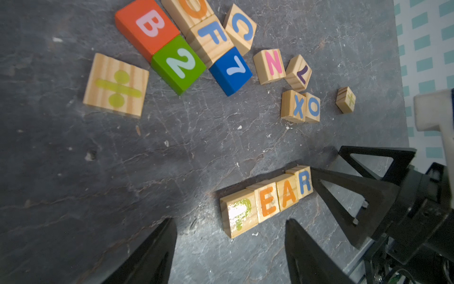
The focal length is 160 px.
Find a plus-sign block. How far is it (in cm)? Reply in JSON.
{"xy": [346, 101], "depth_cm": 25.0}
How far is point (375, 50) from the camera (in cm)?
37.1
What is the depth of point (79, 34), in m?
0.102
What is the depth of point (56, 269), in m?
0.091
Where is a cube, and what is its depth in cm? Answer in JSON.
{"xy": [177, 63], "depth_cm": 11.8}
